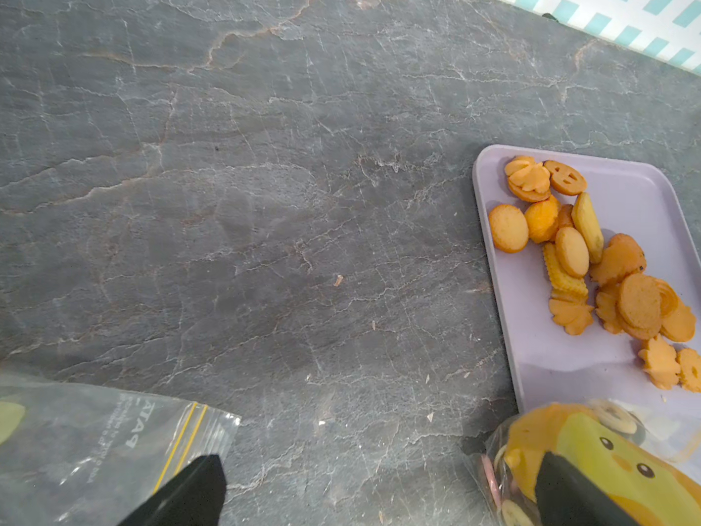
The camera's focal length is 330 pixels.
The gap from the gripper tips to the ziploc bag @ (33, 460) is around 0.186 m.
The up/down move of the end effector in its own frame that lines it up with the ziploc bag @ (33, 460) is 0.058 m down.
